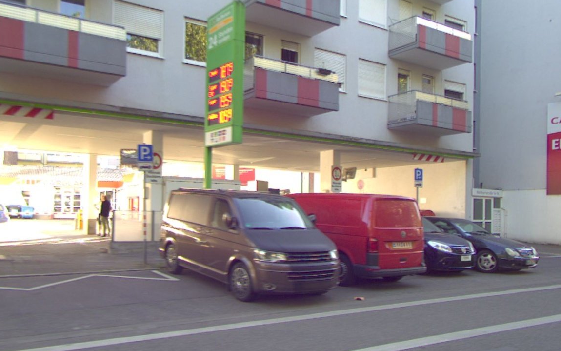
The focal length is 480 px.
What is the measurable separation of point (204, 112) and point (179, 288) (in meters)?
7.91

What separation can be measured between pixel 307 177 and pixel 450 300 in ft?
80.1

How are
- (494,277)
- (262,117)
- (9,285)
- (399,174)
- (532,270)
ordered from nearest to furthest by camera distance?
(9,285), (494,277), (532,270), (262,117), (399,174)

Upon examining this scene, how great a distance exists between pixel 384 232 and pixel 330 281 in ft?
7.30

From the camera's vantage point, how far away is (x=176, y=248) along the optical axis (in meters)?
10.4

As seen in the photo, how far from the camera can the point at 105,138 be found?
17.9m

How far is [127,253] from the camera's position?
12.9 metres

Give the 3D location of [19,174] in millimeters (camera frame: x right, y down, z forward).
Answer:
(-27404, -147, 47910)

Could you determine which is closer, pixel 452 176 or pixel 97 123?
pixel 97 123

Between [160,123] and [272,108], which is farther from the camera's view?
[272,108]

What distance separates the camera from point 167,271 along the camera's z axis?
1032 centimetres

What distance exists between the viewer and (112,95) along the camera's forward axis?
13548 millimetres

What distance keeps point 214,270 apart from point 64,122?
835 centimetres

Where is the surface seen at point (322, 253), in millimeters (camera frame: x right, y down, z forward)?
(719, 1330, 8593)

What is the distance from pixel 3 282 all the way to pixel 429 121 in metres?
16.3

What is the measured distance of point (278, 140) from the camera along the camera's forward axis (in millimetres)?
18529

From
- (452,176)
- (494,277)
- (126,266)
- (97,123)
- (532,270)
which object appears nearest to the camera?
(126,266)

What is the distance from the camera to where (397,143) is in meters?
20.2

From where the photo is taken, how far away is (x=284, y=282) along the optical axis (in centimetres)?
798

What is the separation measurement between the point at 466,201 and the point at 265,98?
41.6 feet

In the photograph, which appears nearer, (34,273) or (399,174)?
(34,273)

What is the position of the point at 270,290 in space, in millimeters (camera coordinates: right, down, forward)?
(-200, 2050, 8808)

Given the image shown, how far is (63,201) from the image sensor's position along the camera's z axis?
50693 mm
